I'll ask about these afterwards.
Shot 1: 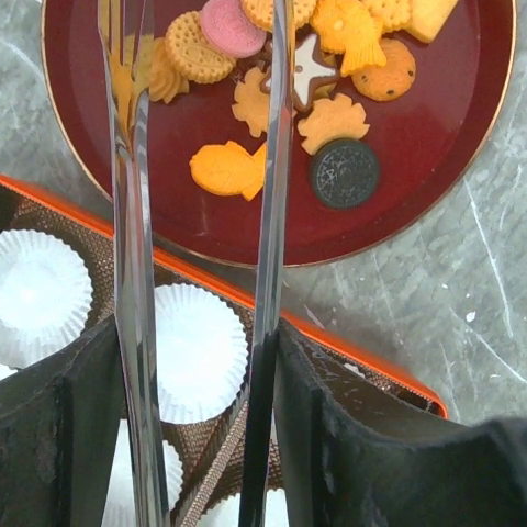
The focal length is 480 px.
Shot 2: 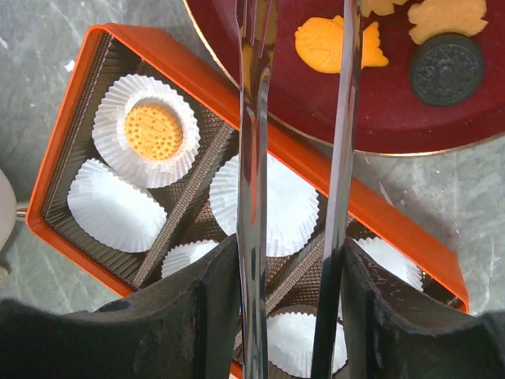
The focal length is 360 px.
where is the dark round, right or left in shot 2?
Right

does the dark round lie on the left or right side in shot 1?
Right

